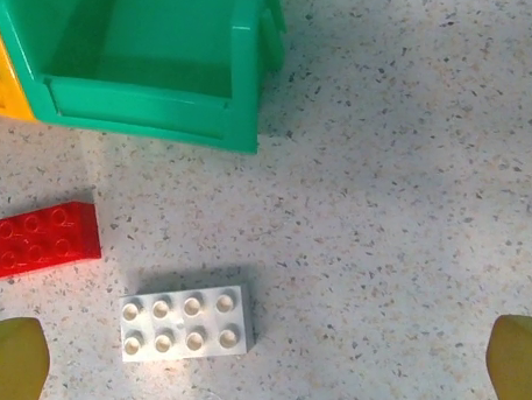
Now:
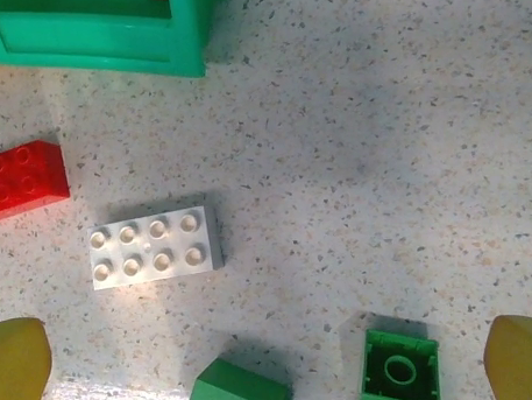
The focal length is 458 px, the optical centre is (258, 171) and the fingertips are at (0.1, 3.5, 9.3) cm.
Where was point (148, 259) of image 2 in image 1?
[180, 335]
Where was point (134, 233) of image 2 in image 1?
[167, 308]
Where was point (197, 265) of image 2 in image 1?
[230, 347]
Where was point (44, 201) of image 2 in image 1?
[76, 262]
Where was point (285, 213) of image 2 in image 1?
[321, 296]
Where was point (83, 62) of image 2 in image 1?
[133, 130]
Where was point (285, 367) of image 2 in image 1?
out of view
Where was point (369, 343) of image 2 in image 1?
out of view
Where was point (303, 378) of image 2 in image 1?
out of view
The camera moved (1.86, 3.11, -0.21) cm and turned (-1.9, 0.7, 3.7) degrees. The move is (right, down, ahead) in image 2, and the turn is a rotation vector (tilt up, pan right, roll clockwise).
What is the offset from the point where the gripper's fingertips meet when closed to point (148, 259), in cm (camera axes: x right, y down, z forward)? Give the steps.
Same point in image 1: (180, 335)
Lens distortion: small
Without the rotation = (180, 335) rotated by (1.9, -0.7, -3.7) degrees = (185, 323)
Parallax in y = 323 - 259 = 64 px
Pixels from centre = 323 - 171 = 152 px
Depth = (focal length · move down - pixels from centre · move ahead) / parallax = (458 · 3.11 - 152 · (-0.21)) / 64 = (1424.38 - (-31.92)) / 64 = 1456.3 / 64 = 22.8 cm
Right of the camera = (x - centre x) · depth / focal length = (148 - 258) · 22.8 / 458 = -5.5 cm
Down from the camera = (y - centre y) · depth / focal length = (259 - 171) · 22.8 / 458 = 4.4 cm
From the fingertips = (right, down, depth) - fingertips = (-5.5, 4.4, 22.8) - (0.1, 3.5, 9.3) = (-5.6, 0.9, 13.5) cm
Is that point where the fingertips would close? no
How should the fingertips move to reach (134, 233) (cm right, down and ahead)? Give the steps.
Same point in image 1: (167, 308)
Lens distortion: small
Without the rotation = (167, 308) rotated by (1.9, -0.7, -3.7) degrees = (171, 298)
Parallax in y = 298 - 233 = 65 px
Pixels from centre = 298 - 171 = 127 px
Depth = (focal length · move down - pixels from centre · move ahead) / parallax = (458 · 3.11 - 127 · (-0.21)) / 65 = (1424.38 - (-26.67)) / 65 = 1451.05 / 65 = 22.3 cm
Right of the camera = (x - centre x) · depth / focal length = (134 - 258) · 22.3 / 458 = -6.0 cm
Down from the camera = (y - centre y) · depth / focal length = (233 - 171) · 22.3 / 458 = 3.0 cm
From the fingertips = (right, down, depth) - fingertips = (-6.0, 3.0, 22.3) - (0.1, 3.5, 9.3) = (-6.1, -0.5, 13.0) cm
Is that point where the fingertips would close? no
